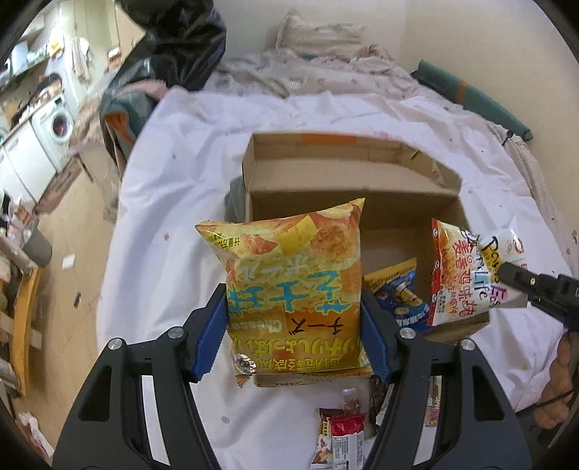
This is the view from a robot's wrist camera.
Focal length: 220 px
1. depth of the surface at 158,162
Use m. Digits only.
0.353
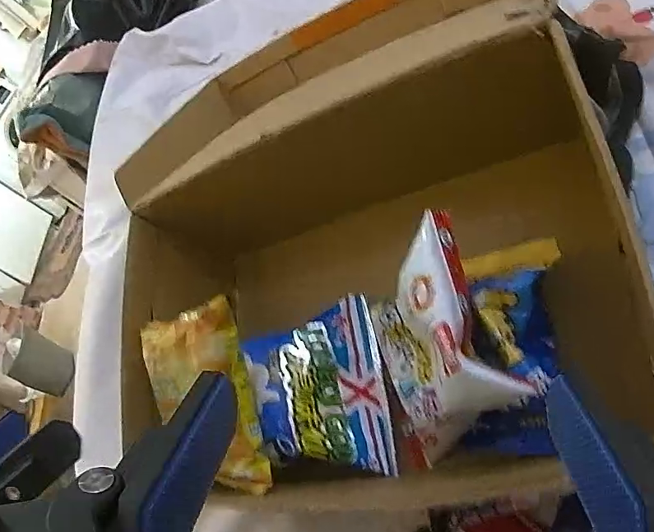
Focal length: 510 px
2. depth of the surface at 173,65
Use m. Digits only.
0.638
